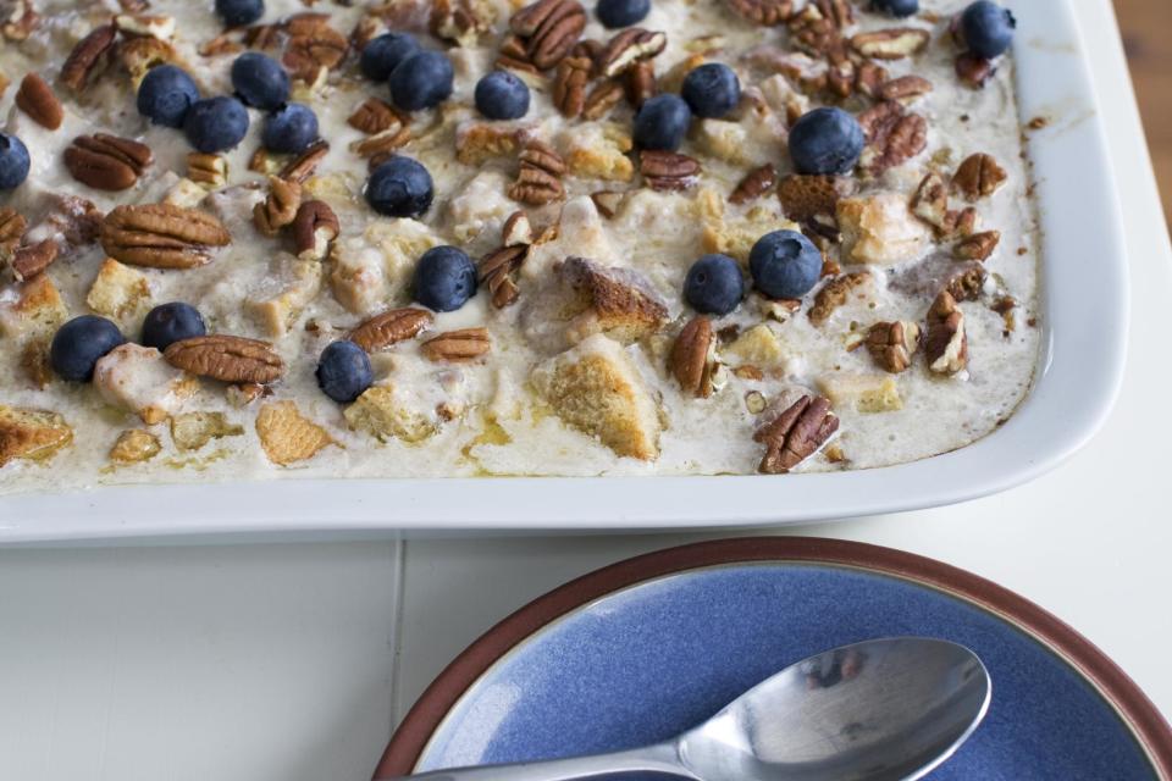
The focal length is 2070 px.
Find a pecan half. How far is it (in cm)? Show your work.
Position in the image: (161, 236)
Endpoints: (101, 233), (231, 238)
Apparent size = √((231 - 101)² + (238 - 233)²) = 130 px
True size ≈ 2.9 cm
Depth = focal length × true size / apparent size = 2070 × 2.9 / 130 = 46.2 cm
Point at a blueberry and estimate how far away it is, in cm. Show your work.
Position in the image: (825, 142)
Endpoints: (790, 150), (862, 133)
Apparent size = √((862 - 790)² + (150 - 133)²) = 74 px
True size ≈ 1.7 cm
Depth = focal length × true size / apparent size = 2070 × 1.7 / 74 = 47.6 cm
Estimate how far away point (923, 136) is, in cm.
49.9
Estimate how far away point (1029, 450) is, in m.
0.436
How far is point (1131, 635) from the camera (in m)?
0.452
